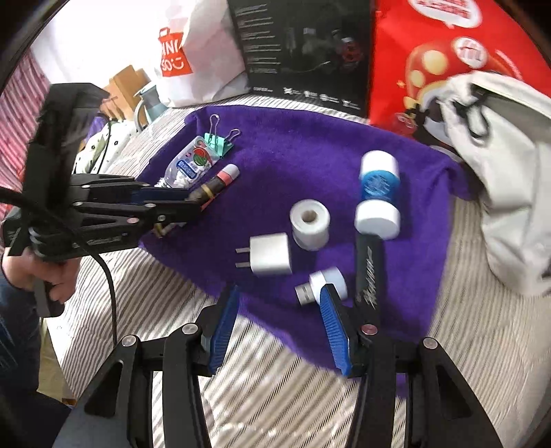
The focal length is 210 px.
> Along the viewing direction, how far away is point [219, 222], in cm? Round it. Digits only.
20
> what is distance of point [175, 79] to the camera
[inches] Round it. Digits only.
11
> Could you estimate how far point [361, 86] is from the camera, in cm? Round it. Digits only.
21
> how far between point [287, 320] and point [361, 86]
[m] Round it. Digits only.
0.29
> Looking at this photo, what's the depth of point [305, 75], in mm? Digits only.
244
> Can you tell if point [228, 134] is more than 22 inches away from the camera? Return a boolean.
false
